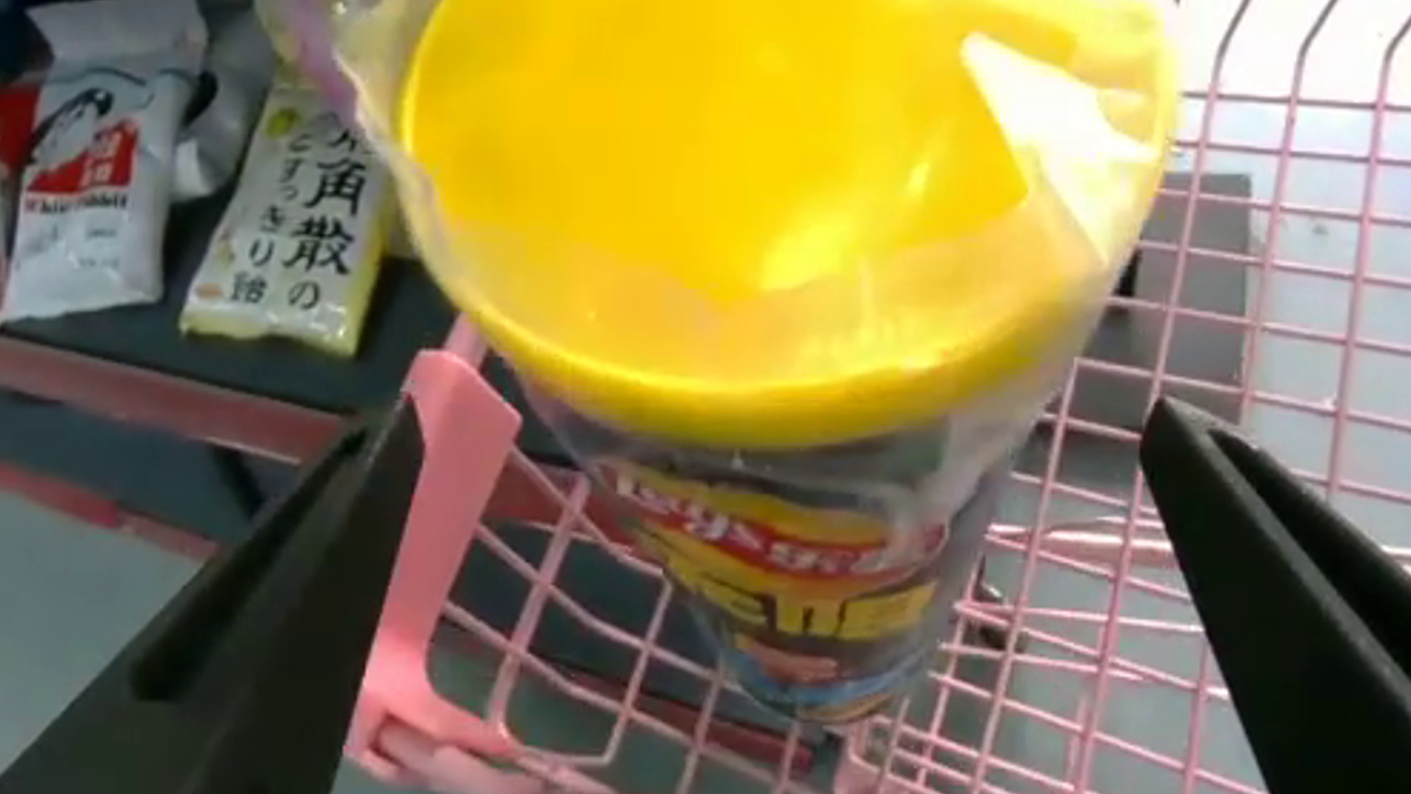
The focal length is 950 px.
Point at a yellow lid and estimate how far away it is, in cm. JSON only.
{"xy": [786, 158], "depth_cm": 7.9}
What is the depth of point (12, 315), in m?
0.606
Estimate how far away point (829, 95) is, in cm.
8.0
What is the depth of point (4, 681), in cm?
114.8
